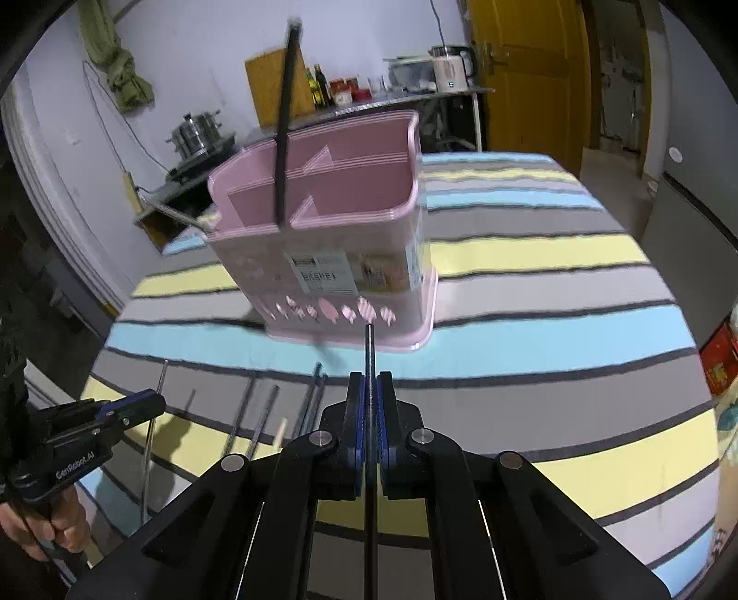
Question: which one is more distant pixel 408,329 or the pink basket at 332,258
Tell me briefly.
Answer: It would be pixel 408,329.

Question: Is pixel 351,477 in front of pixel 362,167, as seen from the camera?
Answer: yep

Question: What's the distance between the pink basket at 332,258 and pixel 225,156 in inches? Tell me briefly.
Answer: I get 50.7 inches.

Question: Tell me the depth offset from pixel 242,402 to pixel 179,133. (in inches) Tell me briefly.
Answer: Approximately 28.7 inches.

